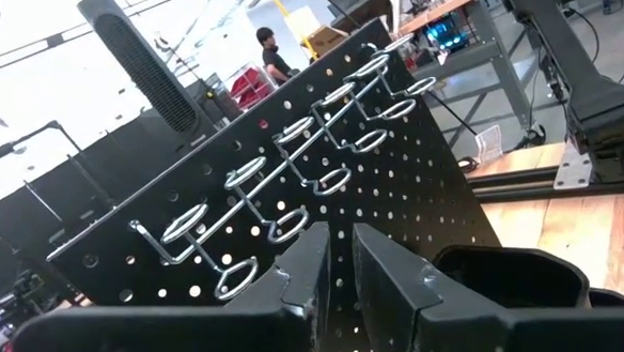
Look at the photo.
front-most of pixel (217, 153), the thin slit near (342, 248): Pixel (217, 153)
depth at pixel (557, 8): 54 cm
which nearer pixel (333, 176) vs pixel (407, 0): Pixel (333, 176)
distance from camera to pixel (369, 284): 9 cm
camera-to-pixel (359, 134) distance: 28 cm
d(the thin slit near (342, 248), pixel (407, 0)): 224 cm
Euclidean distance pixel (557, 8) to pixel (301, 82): 52 cm
